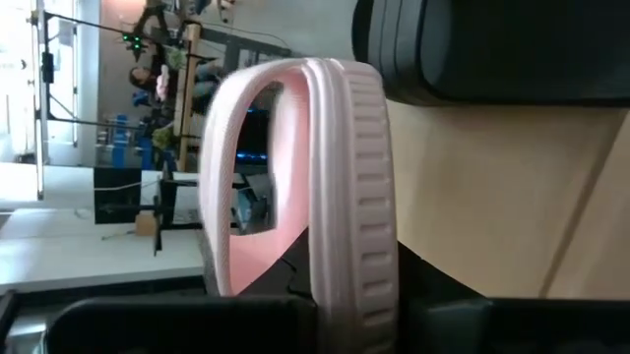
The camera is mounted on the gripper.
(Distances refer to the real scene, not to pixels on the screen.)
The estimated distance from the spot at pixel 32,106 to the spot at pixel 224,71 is one hundred twenty-three inches.
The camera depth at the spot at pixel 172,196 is one hundred twenty inches.
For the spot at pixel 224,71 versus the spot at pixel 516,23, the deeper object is the spot at pixel 224,71.
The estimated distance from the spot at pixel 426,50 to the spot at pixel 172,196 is one hundred twenty-six inches.
